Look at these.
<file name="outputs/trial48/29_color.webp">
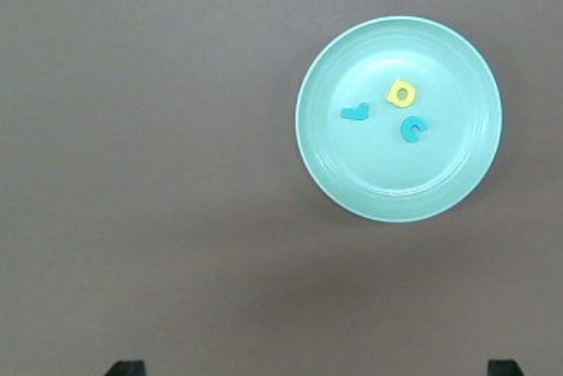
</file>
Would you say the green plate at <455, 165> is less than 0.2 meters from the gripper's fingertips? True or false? False
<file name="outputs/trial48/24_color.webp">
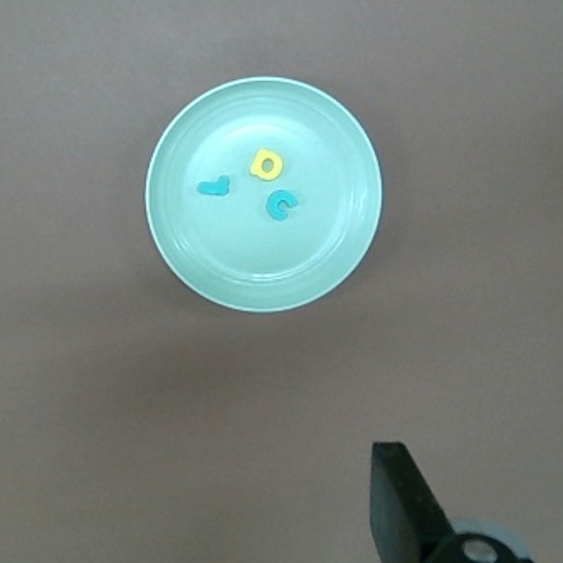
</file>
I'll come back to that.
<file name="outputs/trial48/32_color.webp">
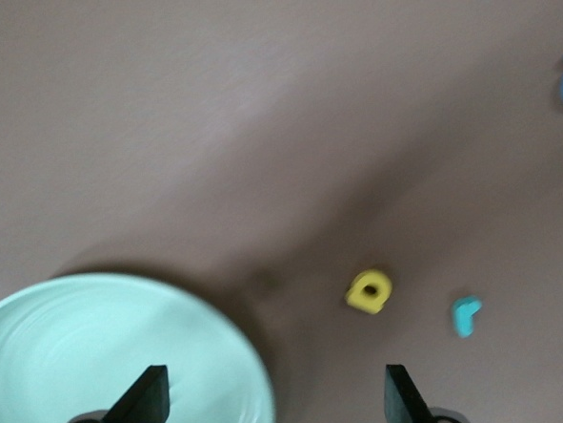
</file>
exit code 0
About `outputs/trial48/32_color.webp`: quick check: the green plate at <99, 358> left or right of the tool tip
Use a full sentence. In the photo, the green plate at <99, 358> is found to the left of the gripper.
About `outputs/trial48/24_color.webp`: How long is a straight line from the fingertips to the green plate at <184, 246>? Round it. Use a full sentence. The straight-line distance between the gripper tips and the green plate at <184, 246> is 0.40 meters.
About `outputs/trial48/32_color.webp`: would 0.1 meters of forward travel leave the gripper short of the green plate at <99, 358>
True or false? False
